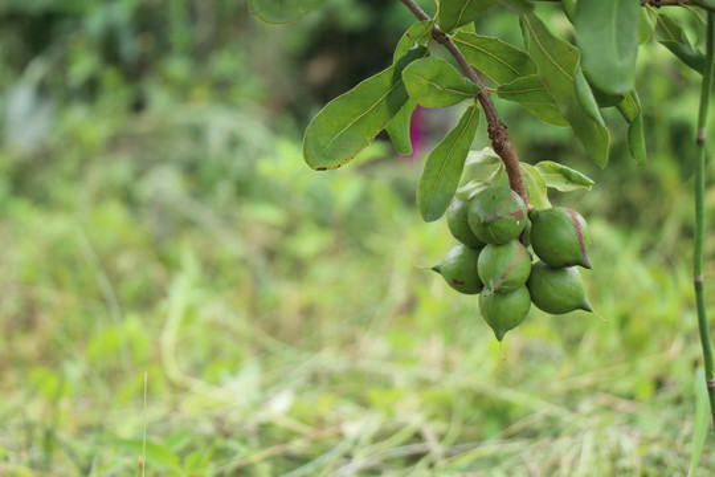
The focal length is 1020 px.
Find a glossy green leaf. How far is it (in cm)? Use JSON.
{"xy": [562, 84], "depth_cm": 47.1}
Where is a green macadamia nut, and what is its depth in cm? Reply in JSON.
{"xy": [558, 289], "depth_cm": 50.3}
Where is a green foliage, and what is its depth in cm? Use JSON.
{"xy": [356, 117], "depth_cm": 50.9}
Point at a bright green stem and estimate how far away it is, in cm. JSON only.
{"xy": [701, 215], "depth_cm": 53.2}
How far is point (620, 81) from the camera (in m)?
0.425
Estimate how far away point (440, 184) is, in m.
0.523
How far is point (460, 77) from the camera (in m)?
0.498
